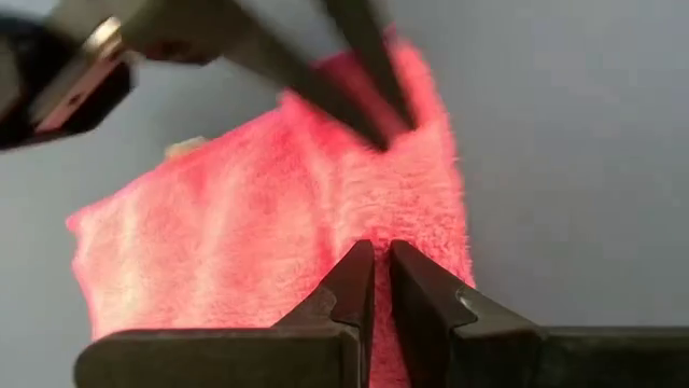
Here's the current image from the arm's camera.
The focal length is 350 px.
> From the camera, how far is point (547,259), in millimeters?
116mm
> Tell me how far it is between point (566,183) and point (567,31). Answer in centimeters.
6.1cm
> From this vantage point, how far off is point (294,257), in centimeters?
13.1cm
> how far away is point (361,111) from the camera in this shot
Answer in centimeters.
12.4cm
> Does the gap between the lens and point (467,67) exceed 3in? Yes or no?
yes
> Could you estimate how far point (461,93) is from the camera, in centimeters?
13.9cm
